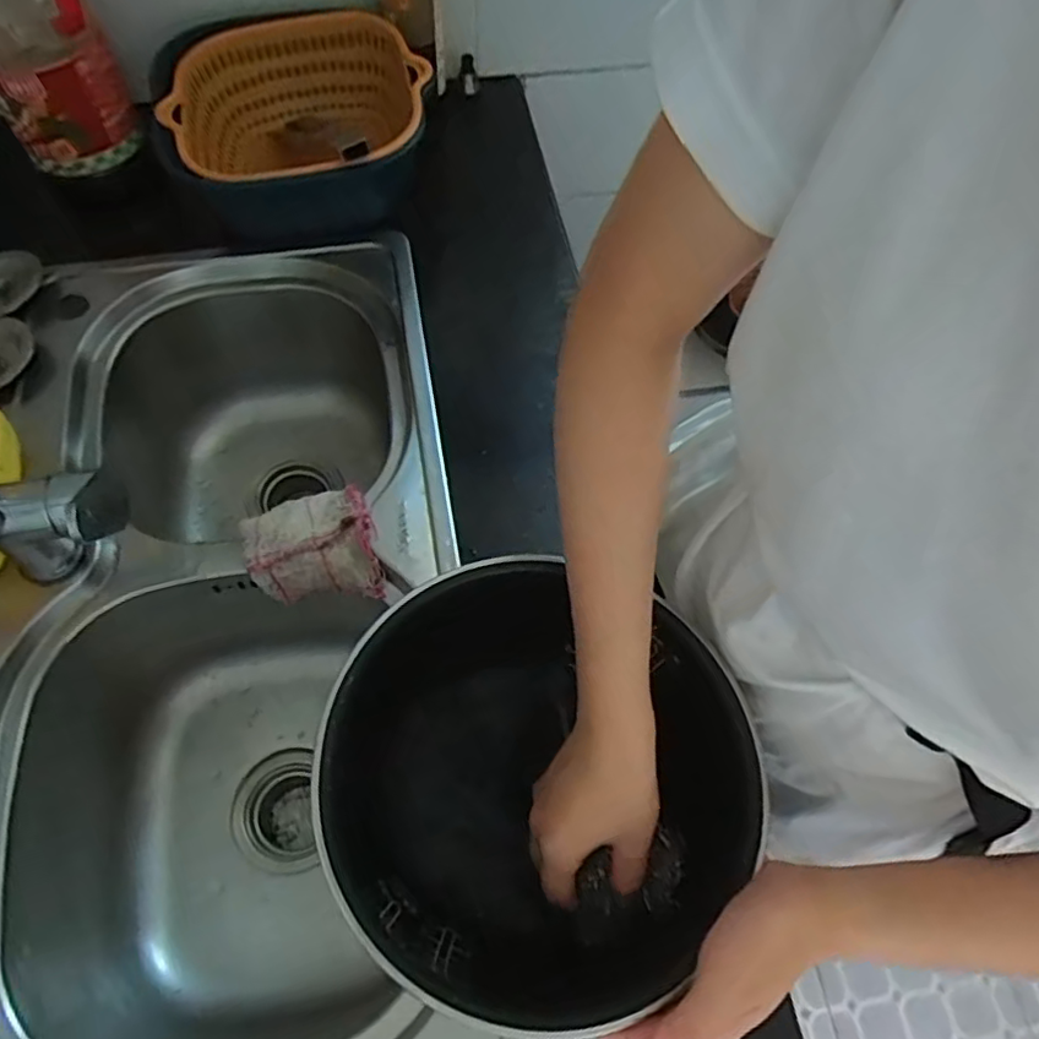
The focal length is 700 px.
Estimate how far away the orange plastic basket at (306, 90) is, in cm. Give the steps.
Opposite edges: (157, 122), (431, 67)
True span ≈ 27.0 cm
Span in the image = √((431 − 157)² + (122 − 67)²) = 279 px
Depth = focal length × true span ÷ span in the image = 700 × 27.0 ÷ 279 = 67.7 cm
